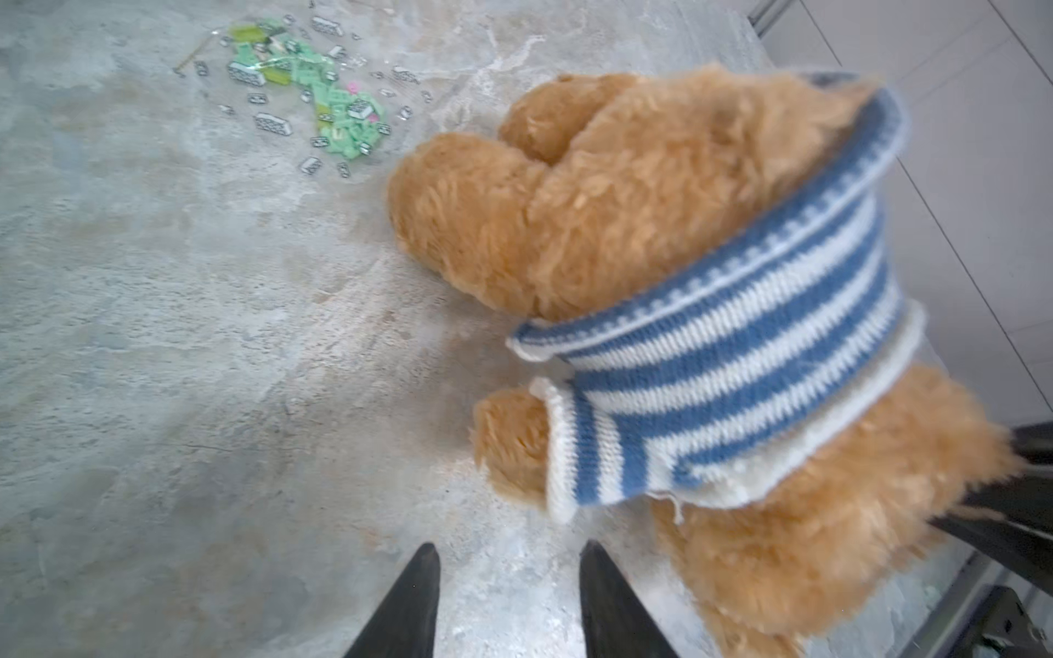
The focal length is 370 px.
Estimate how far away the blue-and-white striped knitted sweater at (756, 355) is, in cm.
10.0
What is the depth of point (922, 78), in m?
0.482
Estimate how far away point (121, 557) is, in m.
0.135
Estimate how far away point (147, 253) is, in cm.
16.8
